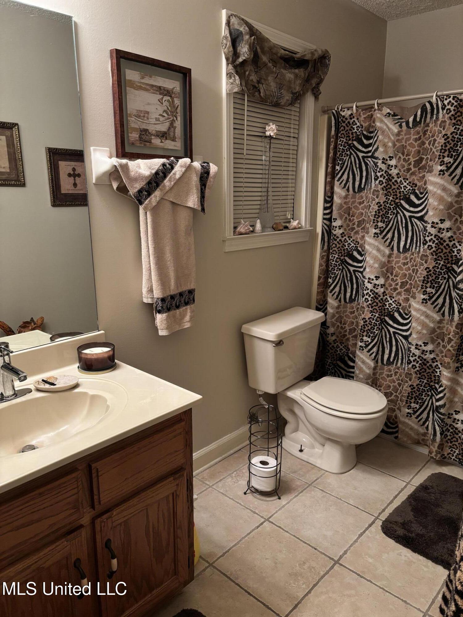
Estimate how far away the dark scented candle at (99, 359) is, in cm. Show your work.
Edge pixels: (77, 357), (115, 357)
True size ~ 13.3 cm
Size in pixels = 115 - 77 = 38 px
Focal length ~ 460 px
Distance = focal length * true size / size in pixels = 460 * 13.3 / 38 = 161.0 cm
